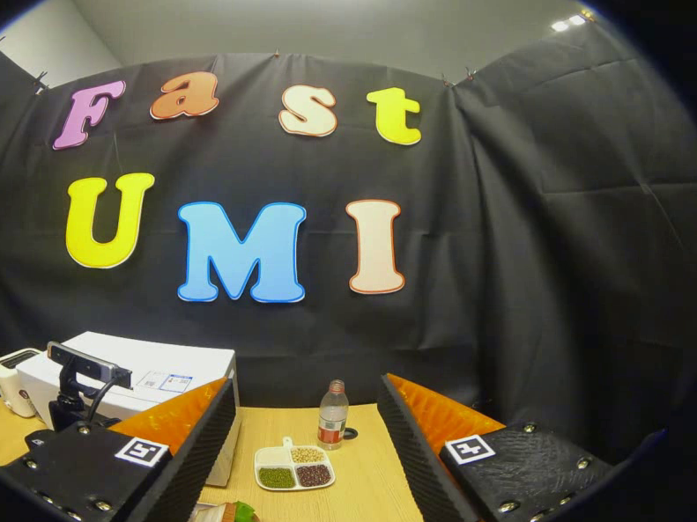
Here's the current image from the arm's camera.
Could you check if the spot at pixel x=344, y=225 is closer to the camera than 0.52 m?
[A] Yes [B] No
[B]
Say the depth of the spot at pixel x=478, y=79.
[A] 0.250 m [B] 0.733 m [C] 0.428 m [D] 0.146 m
[B]
